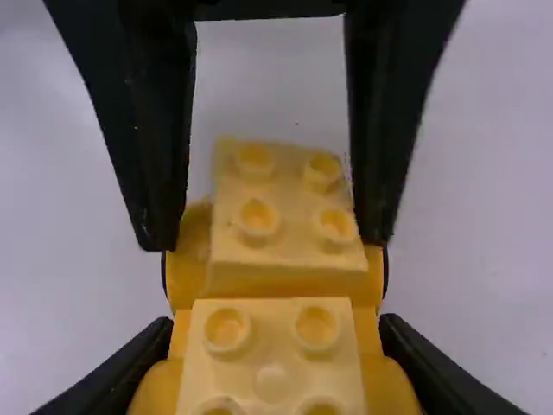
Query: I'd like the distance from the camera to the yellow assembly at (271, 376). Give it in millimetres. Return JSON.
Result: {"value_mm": 61}
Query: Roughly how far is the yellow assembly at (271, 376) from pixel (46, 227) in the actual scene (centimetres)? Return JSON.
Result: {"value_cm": 11.2}
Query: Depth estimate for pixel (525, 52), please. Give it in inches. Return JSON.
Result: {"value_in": 7.4}
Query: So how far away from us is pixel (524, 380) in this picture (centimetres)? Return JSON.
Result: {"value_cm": 9.0}
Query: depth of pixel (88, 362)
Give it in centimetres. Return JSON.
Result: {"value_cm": 9.7}
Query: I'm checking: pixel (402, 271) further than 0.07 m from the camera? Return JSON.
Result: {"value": true}
